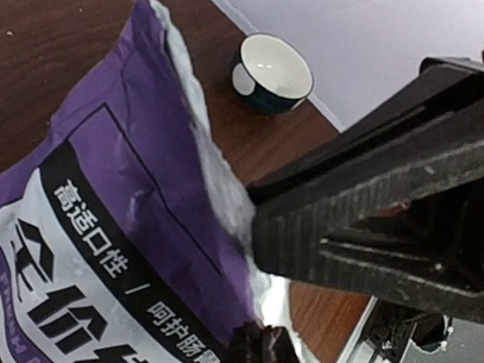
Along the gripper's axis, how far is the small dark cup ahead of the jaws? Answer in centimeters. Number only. 43.3
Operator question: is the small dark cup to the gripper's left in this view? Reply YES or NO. NO
